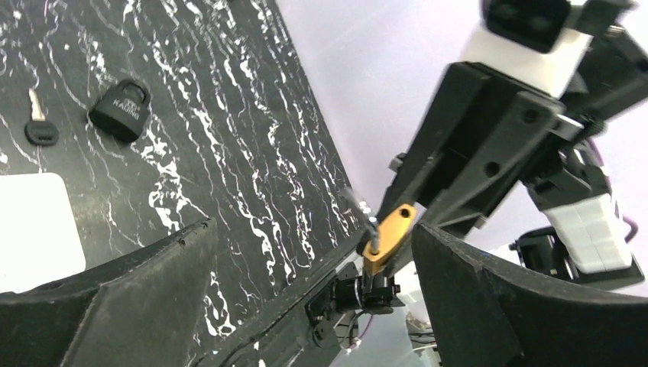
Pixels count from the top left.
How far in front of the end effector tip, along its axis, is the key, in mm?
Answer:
180 mm
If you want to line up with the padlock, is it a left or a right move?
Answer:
left
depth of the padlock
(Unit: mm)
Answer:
388 mm
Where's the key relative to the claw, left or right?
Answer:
left
